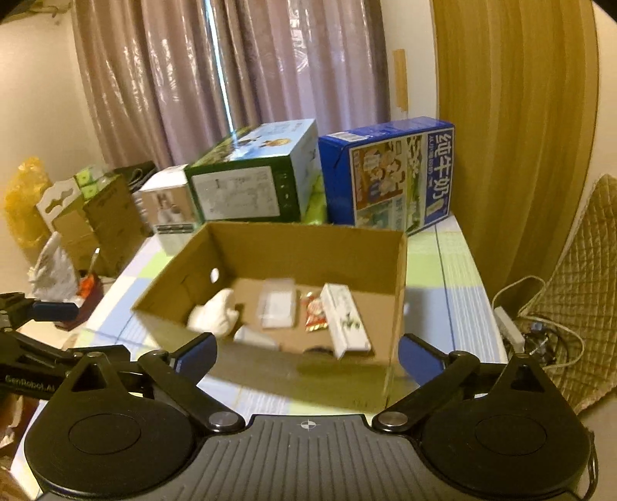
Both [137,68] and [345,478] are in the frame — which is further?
[137,68]

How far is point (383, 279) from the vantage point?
1.464 ft

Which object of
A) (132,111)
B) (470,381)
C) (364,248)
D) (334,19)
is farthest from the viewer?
(132,111)

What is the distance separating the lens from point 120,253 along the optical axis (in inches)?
46.61

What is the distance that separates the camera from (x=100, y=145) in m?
1.46

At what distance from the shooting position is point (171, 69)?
3.746 ft

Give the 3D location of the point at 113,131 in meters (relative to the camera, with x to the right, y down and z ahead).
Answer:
(-1.283, -0.885, 1.435)

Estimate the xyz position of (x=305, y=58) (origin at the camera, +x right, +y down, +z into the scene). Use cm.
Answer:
(-1.2, -95.4, 108.0)

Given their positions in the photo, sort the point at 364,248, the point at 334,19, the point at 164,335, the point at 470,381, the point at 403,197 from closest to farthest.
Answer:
the point at 470,381
the point at 164,335
the point at 364,248
the point at 403,197
the point at 334,19

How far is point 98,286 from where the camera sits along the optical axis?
1013mm

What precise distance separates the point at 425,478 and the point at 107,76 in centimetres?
208.9

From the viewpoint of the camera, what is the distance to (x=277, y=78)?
1.18 metres

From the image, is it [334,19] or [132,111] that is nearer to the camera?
[334,19]

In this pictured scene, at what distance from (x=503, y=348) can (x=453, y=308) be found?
0.11m

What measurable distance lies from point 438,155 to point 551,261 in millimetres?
578

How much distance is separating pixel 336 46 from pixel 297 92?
0.990 ft

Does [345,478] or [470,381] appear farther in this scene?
[470,381]

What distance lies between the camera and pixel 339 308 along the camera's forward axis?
424 mm

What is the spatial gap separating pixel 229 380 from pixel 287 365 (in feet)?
0.46

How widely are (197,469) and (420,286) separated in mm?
480

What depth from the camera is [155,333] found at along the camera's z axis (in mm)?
351

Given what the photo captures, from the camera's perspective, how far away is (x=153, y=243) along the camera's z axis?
70.2 cm

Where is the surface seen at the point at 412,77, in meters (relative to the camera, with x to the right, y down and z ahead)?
(0.299, -0.537, 0.654)
